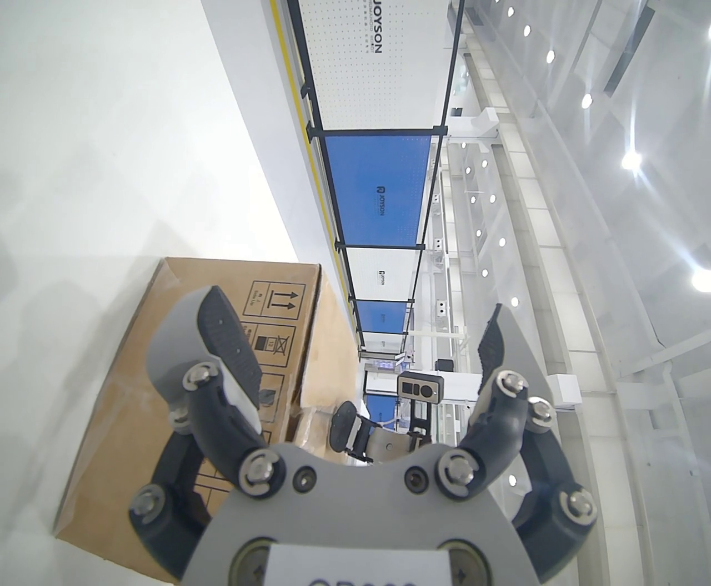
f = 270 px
Could you estimate how far the point at column 74, row 318 is from the camera, in cm? Answer: 18.2 centimetres
What's the camera's distance to the point at column 614, row 35, in cm? Answer: 384.1 centimetres
closest to cam between the point at column 336, row 8 and the point at column 228, row 336? Answer: The point at column 228, row 336
How much farther away does the point at column 404, row 57 sit than the point at column 220, row 217, in cm? Answer: 142.3 centimetres
Please tell me the depth of the point at column 150, row 549 as seen from the camera. [cm] Answer: 5.5 centimetres
